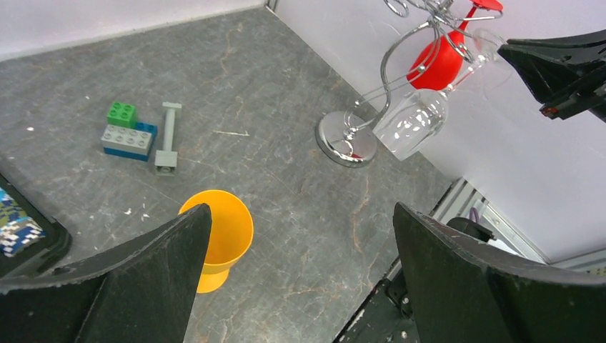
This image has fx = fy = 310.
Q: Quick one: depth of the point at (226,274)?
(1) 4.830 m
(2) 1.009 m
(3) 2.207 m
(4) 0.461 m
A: 4
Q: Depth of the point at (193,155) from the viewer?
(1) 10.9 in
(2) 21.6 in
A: 2
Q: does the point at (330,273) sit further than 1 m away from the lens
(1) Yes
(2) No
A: 2
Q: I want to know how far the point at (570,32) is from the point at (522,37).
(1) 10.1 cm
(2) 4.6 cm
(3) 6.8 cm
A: 3
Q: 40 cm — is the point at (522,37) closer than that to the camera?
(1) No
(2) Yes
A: 1
